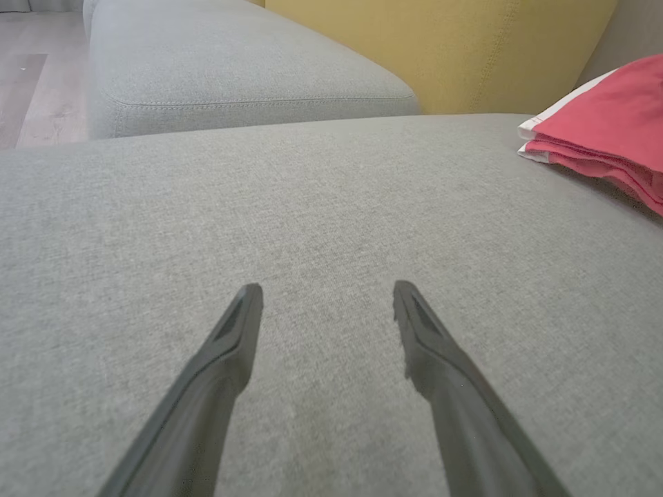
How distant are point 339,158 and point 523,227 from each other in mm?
139

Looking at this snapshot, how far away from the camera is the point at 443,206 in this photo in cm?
22.6

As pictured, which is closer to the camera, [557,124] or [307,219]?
[307,219]

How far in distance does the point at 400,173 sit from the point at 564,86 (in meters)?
0.676

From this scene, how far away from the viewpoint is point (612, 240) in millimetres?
230

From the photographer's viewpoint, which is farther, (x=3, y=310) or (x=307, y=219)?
(x=307, y=219)

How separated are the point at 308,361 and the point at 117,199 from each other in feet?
0.489

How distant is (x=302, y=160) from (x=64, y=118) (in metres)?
1.301

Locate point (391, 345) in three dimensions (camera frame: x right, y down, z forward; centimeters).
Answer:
(2.5, 4.0, 13.9)

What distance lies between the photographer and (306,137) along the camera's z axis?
299mm

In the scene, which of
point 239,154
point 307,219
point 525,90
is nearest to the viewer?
point 307,219

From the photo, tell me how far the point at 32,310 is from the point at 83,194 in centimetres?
8.9

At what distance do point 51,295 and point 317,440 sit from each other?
12.2 cm

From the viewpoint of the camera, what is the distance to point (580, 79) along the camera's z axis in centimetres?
71.5

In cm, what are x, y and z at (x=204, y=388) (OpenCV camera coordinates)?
(-2.7, 2.9, 6.9)

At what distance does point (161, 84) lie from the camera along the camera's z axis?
46.4cm

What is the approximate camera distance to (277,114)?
1.693ft

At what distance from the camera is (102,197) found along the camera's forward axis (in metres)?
0.191

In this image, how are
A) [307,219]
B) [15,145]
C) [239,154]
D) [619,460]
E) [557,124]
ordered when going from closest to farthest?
1. [619,460]
2. [307,219]
3. [239,154]
4. [557,124]
5. [15,145]

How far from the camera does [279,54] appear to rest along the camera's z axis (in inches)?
23.41

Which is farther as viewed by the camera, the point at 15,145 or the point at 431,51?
the point at 15,145

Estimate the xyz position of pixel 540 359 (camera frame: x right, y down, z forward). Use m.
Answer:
(0.092, 0.049, 0.146)

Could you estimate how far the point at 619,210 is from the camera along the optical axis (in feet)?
0.885
